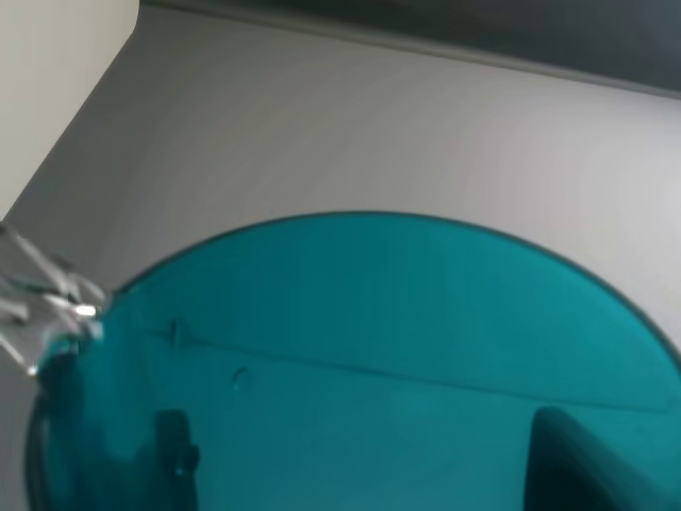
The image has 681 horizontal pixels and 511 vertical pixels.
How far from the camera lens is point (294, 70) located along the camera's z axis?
2.236ft

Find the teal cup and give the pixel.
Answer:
(352, 362)

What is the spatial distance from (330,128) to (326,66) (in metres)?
0.096

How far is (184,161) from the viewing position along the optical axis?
587 mm

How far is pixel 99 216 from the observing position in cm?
53.7

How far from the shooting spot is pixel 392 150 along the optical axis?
63.6 cm

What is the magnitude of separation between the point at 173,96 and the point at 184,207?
143 millimetres

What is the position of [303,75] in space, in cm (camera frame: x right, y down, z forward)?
(-3.7, -19.6, 68.1)

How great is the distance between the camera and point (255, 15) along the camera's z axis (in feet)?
2.352

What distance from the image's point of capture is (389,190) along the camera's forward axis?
604mm

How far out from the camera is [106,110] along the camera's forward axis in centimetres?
61.0

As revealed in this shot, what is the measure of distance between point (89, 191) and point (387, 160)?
0.274 m

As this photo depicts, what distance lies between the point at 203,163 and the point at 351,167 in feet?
0.453

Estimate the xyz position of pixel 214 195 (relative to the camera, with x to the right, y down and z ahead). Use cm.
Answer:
(-11.0, -5.7, 56.9)

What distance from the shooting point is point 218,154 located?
0.597 m
